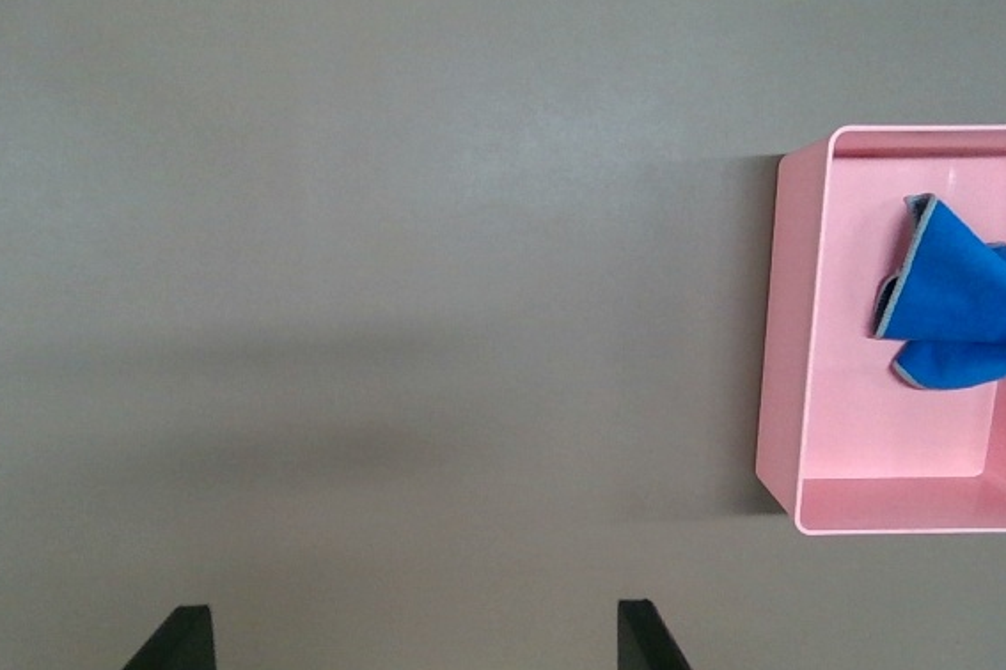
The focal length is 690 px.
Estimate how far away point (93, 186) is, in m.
0.600
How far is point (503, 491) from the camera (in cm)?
65.7
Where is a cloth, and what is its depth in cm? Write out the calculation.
Location: (966, 298)
Endpoints: (950, 208), (950, 389)
Size in the image = 389 - 208 = 181 px
Actual size ≈ 15.6 cm
Depth = focal length · actual size / size in the image = 690 · 15.6 / 181 = 59.5 cm
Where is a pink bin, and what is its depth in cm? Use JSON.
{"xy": [788, 342], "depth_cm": 57.1}
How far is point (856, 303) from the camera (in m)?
0.622
